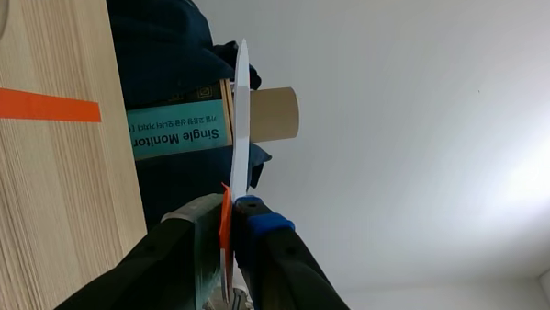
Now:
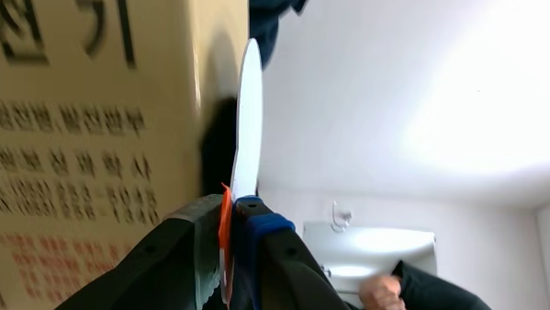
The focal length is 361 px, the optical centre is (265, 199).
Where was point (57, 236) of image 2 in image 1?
out of view
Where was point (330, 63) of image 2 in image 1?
[300, 187]
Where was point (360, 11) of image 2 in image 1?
[317, 143]
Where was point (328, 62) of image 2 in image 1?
[298, 186]
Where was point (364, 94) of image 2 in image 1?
[339, 206]
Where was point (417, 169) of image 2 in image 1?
[408, 260]
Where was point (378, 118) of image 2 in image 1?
[358, 223]
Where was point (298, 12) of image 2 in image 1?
[253, 186]
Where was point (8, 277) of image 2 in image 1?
out of view
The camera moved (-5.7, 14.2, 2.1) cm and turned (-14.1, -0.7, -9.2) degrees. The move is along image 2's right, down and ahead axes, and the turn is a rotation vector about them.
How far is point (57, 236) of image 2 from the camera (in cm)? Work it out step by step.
Same point in image 1: out of view, so can't triangulate
Depth ≈ 14.0 cm
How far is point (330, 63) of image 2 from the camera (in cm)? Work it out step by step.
Same point in image 1: (300, 187)
Lens distortion: small
Without the rotation = (300, 187) rotated by (14.1, 0.7, 9.2) degrees = (315, 102)
Parallax in y = 102 - 63 = 39 px
Pixels from centre = 102 - 199 = -97 px
Depth = (focal length × move down - pixels from centre × move ahead) / parallax = (361 × 14.2 - (-97) × 2.1) / 39 = (5126.2 - (-203.7)) / 39 = 5329.9 / 39 = 136.7 cm
